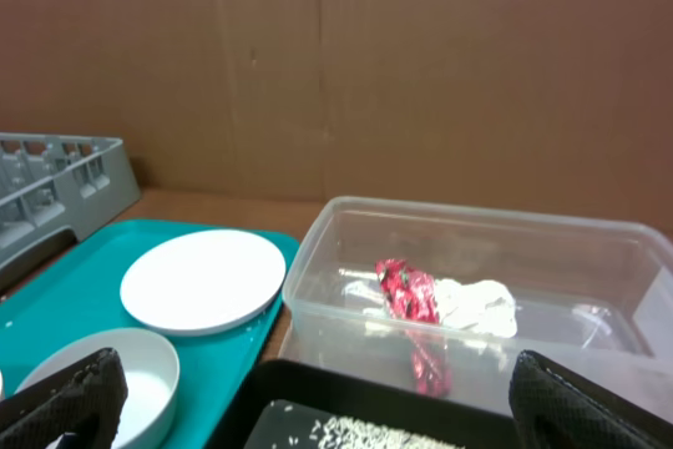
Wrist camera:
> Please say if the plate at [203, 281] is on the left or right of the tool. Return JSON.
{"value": "left"}
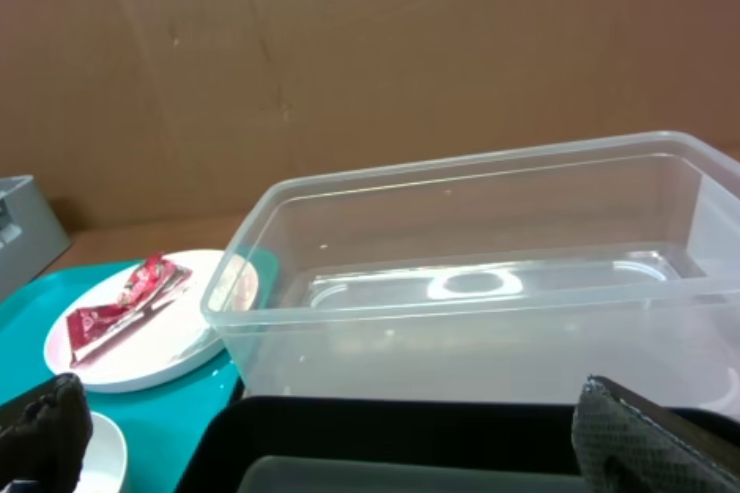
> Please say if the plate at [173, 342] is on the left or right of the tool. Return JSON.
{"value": "left"}
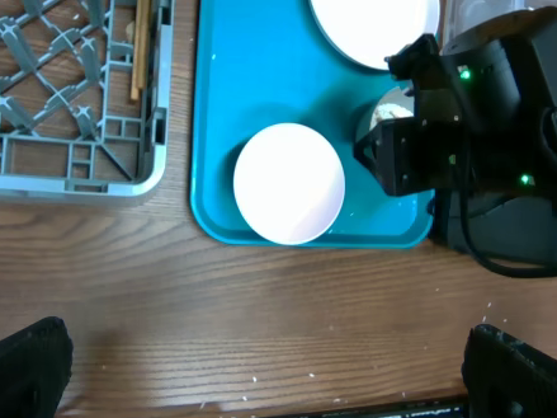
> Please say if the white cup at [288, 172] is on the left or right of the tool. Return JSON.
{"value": "right"}
